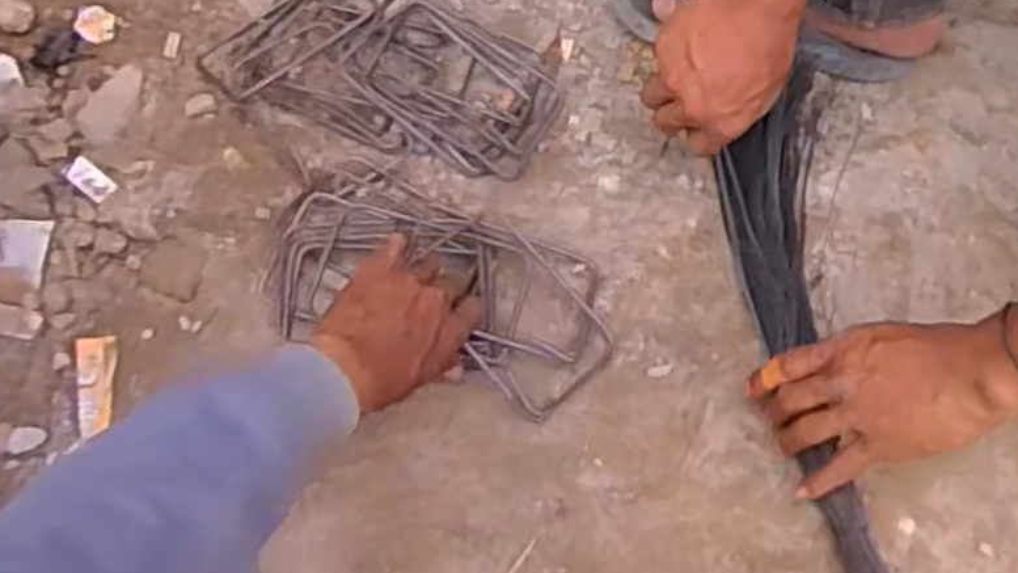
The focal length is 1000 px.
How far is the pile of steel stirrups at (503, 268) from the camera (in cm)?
75.9
